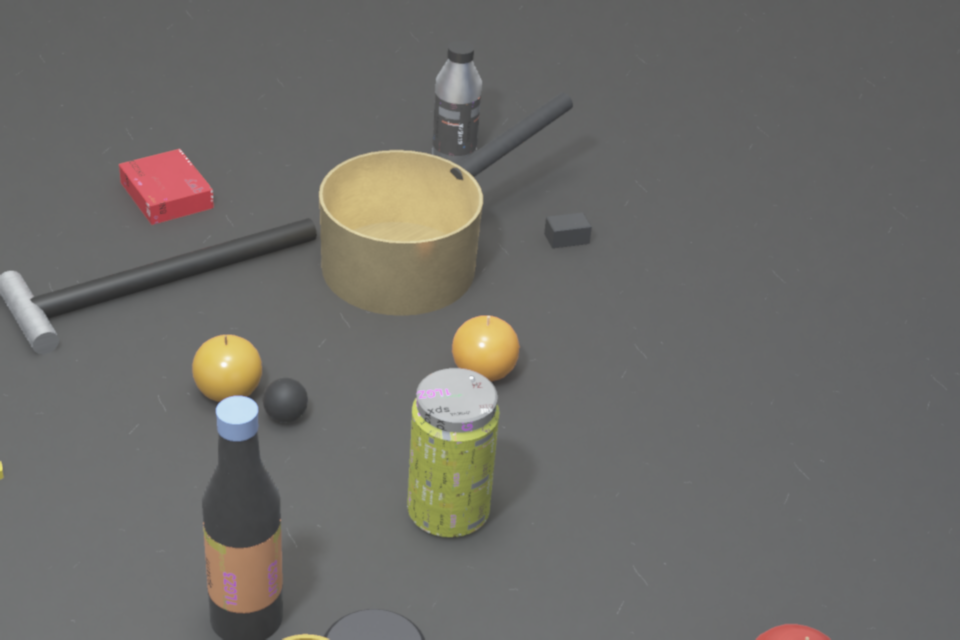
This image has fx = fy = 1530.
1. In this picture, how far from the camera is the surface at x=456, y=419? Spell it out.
one hundred twenty-six centimetres
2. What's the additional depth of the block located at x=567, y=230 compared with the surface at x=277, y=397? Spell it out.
twenty-six centimetres
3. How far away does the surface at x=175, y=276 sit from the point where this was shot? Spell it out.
one hundred fifty-nine centimetres
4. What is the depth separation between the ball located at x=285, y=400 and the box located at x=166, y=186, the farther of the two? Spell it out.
twenty-seven centimetres
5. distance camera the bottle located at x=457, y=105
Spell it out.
one hundred seventy-six centimetres
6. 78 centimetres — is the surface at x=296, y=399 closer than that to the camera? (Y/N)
N
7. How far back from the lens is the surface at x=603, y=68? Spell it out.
two hundred two centimetres
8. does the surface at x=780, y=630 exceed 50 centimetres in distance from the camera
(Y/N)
Y
